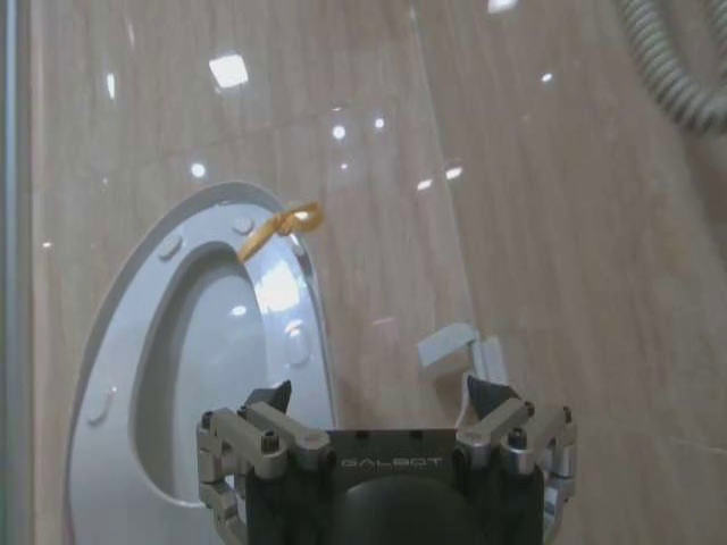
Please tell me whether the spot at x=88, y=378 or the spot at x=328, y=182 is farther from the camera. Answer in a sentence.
The spot at x=328, y=182 is the farther one.
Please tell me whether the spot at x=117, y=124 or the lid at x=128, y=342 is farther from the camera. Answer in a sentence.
The spot at x=117, y=124 is the farther one.
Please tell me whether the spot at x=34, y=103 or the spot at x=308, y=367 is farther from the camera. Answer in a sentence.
The spot at x=34, y=103 is the farther one.
